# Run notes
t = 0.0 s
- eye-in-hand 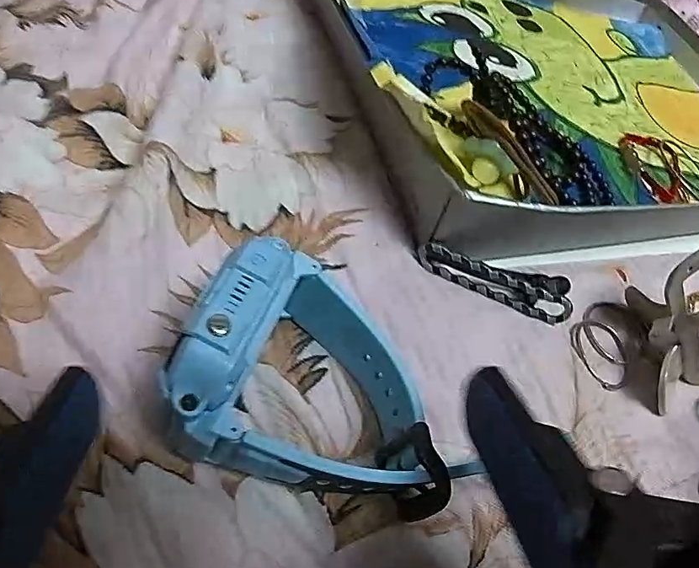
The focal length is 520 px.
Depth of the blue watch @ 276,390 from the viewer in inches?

The depth is 5.3 inches.

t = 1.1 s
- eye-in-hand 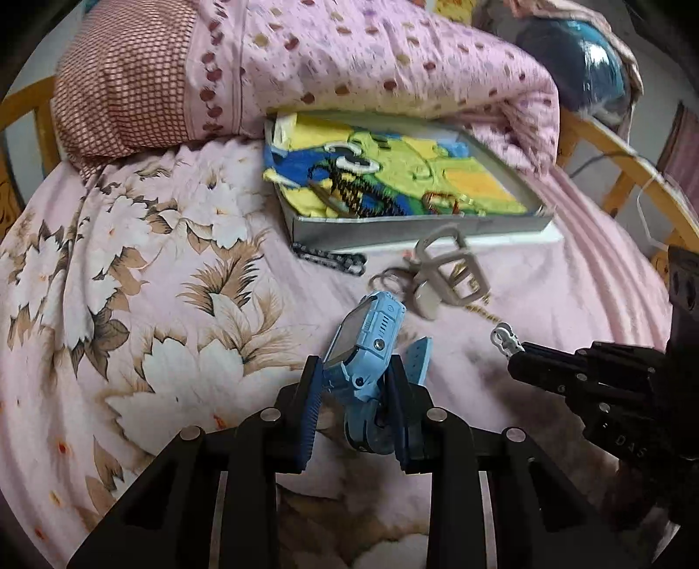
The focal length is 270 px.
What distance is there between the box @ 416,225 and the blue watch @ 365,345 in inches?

I get 5.5 inches.

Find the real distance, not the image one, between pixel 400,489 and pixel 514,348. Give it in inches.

About 4.3 inches apart.

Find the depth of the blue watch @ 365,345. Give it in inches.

3.9 inches.

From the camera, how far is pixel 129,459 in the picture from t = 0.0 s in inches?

Roughly 4.4 inches from the viewpoint.

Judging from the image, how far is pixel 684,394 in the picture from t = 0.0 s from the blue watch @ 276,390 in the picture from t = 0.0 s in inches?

~6.2 inches

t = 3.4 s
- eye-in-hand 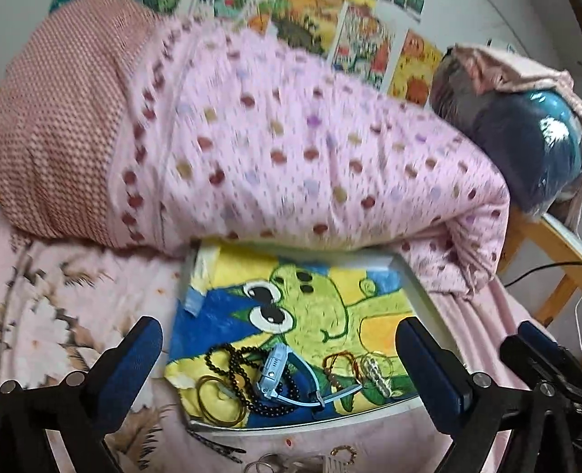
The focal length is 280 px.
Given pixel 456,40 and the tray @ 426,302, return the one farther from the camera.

I think pixel 456,40.

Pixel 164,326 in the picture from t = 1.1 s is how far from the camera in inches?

That's 5.3 inches.

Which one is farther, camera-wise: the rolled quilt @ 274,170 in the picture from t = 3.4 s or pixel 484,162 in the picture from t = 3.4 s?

Pixel 484,162 in the picture from t = 3.4 s is further away.

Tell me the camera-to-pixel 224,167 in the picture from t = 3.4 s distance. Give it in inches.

It's roughly 11.1 inches from the lens.

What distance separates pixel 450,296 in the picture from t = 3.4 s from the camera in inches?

I'd say 18.2 inches.

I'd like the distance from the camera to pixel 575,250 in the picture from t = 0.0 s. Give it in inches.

Pixel 575,250 in the picture from t = 0.0 s sits about 7.8 inches away.

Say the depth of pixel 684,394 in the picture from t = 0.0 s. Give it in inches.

Close to 6.7 inches.

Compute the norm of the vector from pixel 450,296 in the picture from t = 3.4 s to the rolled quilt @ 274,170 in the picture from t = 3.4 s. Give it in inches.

Best guess: 15.9 inches.

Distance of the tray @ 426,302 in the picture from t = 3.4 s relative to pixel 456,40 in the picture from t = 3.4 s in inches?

~55.1 inches

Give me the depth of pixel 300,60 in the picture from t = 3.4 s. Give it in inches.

15.4 inches.

